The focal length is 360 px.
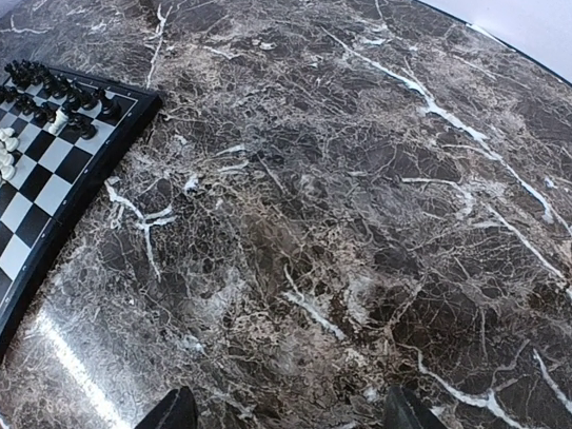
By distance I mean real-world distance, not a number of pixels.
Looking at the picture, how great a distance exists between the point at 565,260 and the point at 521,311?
0.192 ft

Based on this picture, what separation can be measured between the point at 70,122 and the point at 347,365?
0.312 metres

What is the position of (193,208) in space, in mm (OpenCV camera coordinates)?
(-69, -5, 263)

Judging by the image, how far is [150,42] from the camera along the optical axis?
14.35 inches

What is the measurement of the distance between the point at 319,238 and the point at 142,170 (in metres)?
0.158

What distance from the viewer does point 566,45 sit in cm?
28.1

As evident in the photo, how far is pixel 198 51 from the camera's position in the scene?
344 mm

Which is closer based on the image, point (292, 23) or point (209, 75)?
point (209, 75)

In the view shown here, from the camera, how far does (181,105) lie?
311 mm

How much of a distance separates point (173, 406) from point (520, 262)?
240 millimetres

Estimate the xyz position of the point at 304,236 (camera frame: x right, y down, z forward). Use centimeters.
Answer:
(1.3, 1.5, 24.4)

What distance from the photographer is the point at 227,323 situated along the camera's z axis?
22.4 centimetres

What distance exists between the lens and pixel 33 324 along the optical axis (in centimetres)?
23.5

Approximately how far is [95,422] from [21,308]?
113mm

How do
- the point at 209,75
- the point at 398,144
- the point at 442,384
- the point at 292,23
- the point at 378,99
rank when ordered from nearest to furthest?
the point at 442,384, the point at 398,144, the point at 378,99, the point at 209,75, the point at 292,23

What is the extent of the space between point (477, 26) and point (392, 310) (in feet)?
1.118

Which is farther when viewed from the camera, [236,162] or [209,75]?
[209,75]

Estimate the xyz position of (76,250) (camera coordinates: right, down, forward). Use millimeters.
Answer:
(-171, 28, 259)

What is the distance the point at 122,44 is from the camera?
37.2cm

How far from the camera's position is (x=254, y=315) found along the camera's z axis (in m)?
0.225

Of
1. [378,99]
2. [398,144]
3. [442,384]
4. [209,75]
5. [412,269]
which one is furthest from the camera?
[209,75]

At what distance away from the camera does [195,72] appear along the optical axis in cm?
32.9

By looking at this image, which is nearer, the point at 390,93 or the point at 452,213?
the point at 452,213
